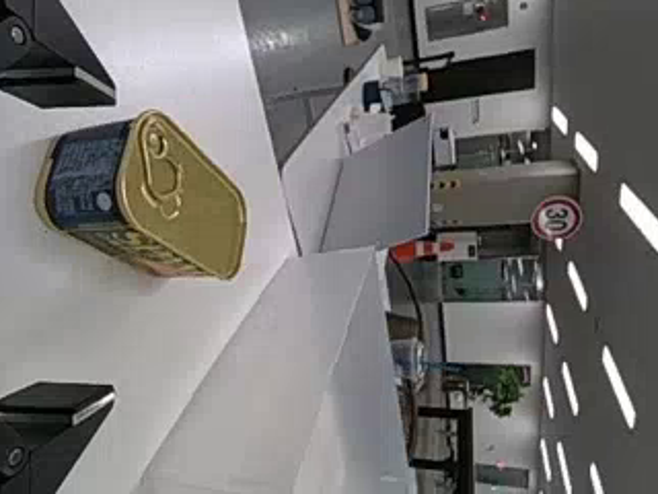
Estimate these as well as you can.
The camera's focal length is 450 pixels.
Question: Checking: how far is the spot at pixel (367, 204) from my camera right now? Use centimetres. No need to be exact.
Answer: 89 centimetres.

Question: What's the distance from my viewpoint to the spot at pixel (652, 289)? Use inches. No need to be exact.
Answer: 179 inches.

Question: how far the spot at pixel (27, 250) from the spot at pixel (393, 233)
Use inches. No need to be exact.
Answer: 25 inches.

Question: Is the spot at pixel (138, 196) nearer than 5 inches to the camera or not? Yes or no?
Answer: No.

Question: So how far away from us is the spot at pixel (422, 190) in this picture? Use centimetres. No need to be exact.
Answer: 81 centimetres.

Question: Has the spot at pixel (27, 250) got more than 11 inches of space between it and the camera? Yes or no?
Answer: No.

